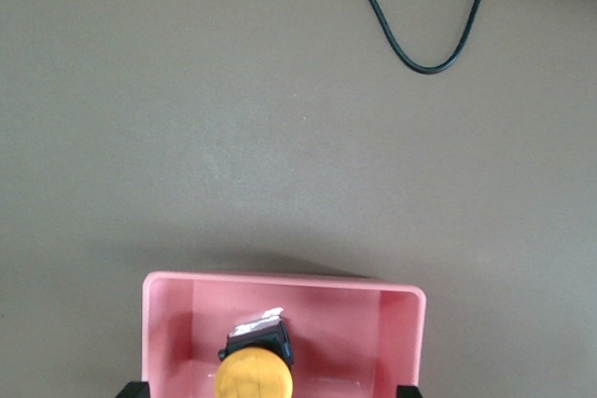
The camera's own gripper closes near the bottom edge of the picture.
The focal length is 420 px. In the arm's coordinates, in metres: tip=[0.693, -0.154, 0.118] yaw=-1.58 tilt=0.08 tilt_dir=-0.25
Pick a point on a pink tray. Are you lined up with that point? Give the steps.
Pink tray: at (356, 328)
Spot straight below the gripper: (280, 360)
Gap right in the image ≈ 0.049 m
Gap up in the image ≈ -0.004 m
Image right, in the arm's axes = (cos(yaw), sin(yaw)) = (cos(-1.58), sin(-1.58)) = (-0.009, -1.000)
Image up, in the arm's axes = (-sin(yaw), cos(yaw)) = (1.000, -0.009)
Move = gap right × image right + gap up × image up = 0.049 × (-0.009, -1.000) + (-0.004) × (1.000, -0.009) = (-0.004, -0.049) m
New position = tip + move = (0.693, -0.154) + (-0.004, -0.049) = (0.689, -0.203) m
Distance to move = √((-0.004)² + (-0.049)²) = 0.049 m
Lined up (within 0.02 m)? 0.049 ≥ 0.02, so no
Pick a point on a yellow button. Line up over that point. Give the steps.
Yellow button: at (252, 379)
Spot straight below the gripper: (280, 360)
Gap right in the image ≈ -0.014 m
Gap up in the image ≈ -0.008 m
Image right, in the arm's axes = (cos(yaw), sin(yaw)) = (cos(-1.58), sin(-1.58)) = (-0.009, -1.000)
Image up, in the arm's axes = (-sin(yaw), cos(yaw)) = (1.000, -0.009)
Move = gap right × image right + gap up × image up = -0.014 × (-0.009, -1.000) + (-0.008) × (1.000, -0.009) = (-0.008, 0.014) m
New position = tip + move = (0.693, -0.154) + (-0.008, 0.014) = (0.685, -0.140) m
Distance to move = √((-0.008)² + 0.014²) = 0.016 m
Lined up to begin with (within 0.02 m)? 0.016 < 0.02, so yes
